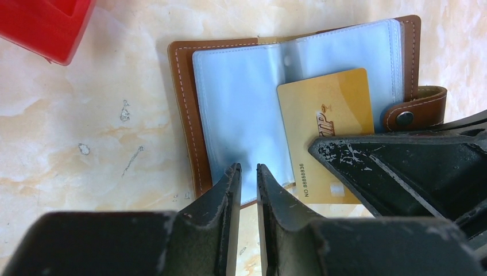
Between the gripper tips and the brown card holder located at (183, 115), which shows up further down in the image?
In the image, the gripper tips appear further down.

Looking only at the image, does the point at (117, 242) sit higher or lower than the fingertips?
In the image, the point at (117, 242) appears lower than the fingertips.

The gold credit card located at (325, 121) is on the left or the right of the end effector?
The answer is right.

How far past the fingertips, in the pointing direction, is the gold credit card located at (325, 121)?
About 28 mm, forward only.

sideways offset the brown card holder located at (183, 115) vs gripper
Roughly 35 mm to the left for the brown card holder located at (183, 115).

